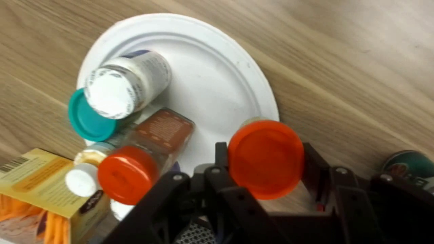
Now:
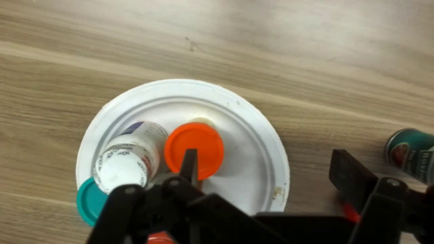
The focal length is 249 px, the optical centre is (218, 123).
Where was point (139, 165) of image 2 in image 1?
[128, 92]
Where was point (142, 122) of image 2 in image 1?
[148, 51]
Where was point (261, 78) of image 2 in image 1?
[284, 47]
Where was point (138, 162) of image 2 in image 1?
[128, 89]
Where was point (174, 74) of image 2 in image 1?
[196, 13]
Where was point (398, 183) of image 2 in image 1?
on the gripper
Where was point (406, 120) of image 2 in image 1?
[416, 142]
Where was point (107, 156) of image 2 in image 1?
[100, 74]
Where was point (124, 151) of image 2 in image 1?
[116, 73]
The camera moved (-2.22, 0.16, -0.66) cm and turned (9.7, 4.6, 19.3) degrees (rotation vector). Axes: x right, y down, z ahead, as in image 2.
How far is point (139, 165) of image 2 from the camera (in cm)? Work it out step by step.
In image 1: (128, 92)
Lens distortion: small
Without the rotation = (128, 92) rotated by (-9.7, -4.6, -19.3) degrees = (106, 169)
Shift in x = 106 − 139 = -33 px
Pixels from centre = 106 − 218 = -112 px
Depth = (focal length × move right − pixels from centre × move ahead) / shift = (249 × (-2.22) − (-112) × (-0.66)) / (-33) = (-552.78 − 73.92) / (-33) = -626.7 / (-33) = 19.0 cm
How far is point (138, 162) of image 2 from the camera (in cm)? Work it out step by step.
In image 1: (128, 89)
Lens distortion: small
Without the rotation = (128, 89) rotated by (-9.7, -4.6, -19.3) degrees = (105, 166)
Shift in x = 105 − 138 = -33 px
Pixels from centre = 105 − 218 = -113 px
Depth = (focal length × move right − pixels from centre × move ahead) / shift = (249 × (-2.22) − (-113) × (-0.66)) / (-33) = (-552.78 − 74.58) / (-33) = -627.36 / (-33) = 19.0 cm
